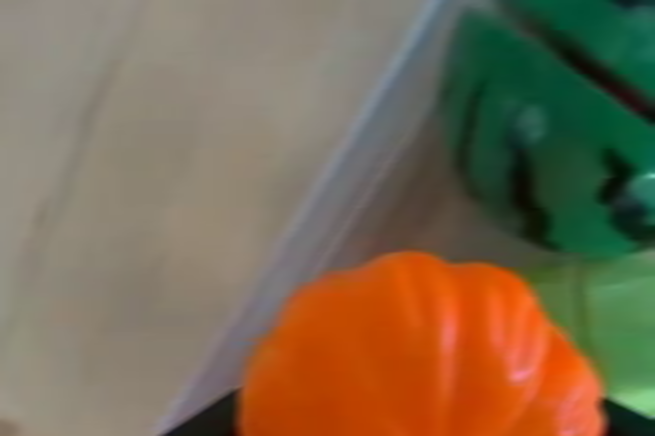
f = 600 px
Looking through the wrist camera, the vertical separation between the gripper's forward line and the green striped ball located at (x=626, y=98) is 0.053 meters up.
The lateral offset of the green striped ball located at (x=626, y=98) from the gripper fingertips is 0.033 meters to the right.
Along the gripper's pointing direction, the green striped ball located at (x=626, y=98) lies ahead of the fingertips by 0.007 meters.
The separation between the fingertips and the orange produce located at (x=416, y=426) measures 0.036 meters.
